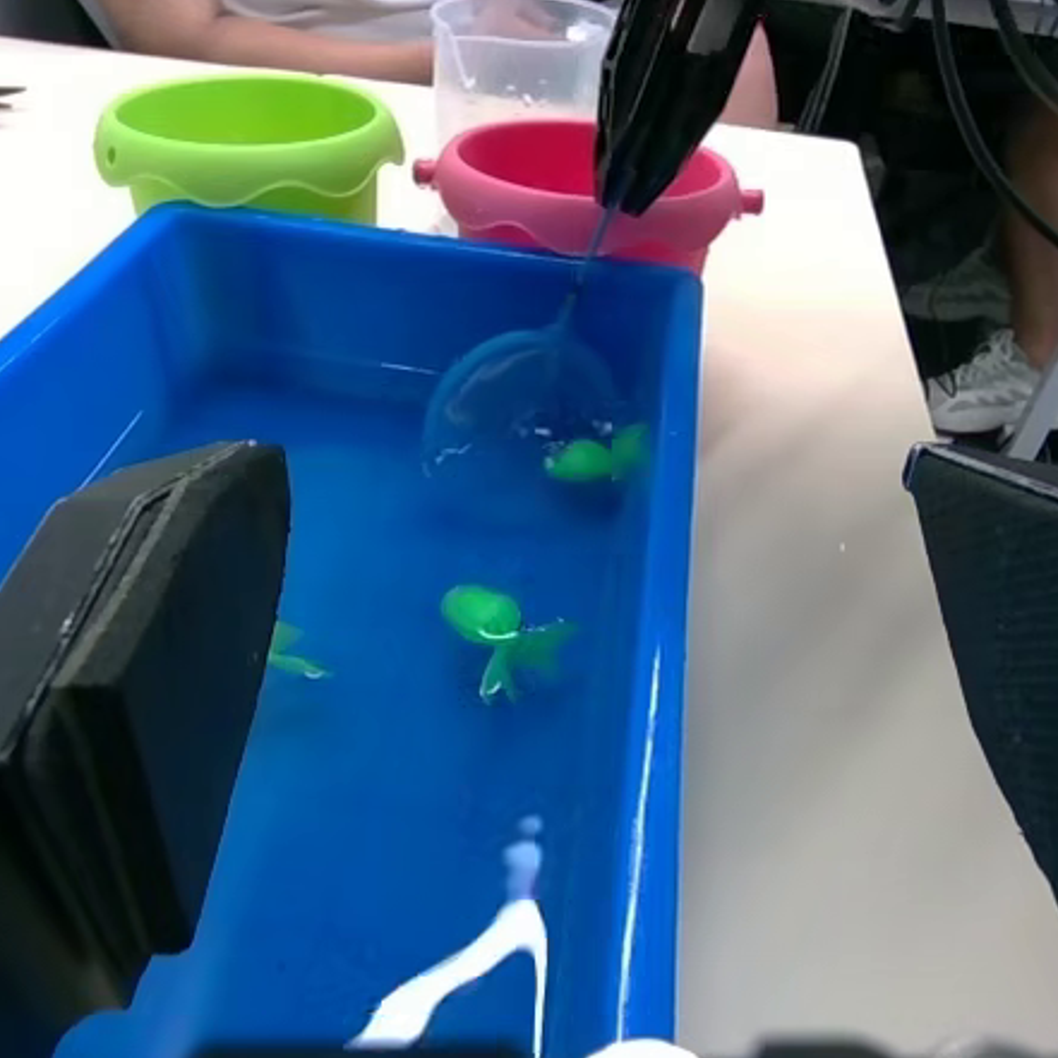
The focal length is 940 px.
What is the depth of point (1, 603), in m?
0.062
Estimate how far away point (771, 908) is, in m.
0.217
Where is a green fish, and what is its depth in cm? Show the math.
Pixel: (473, 610)
Edge pixels: (452, 628), (550, 673)
Size in the image = √((550 - 452)² + (673 - 628)²) = 108 px
Actual size ≈ 2.9 cm
Distance = focal length · actual size / size in the image = 940 · 2.9 / 108 = 25.2 cm
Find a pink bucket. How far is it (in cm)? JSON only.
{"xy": [517, 205], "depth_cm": 30.1}
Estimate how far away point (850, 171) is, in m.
0.618
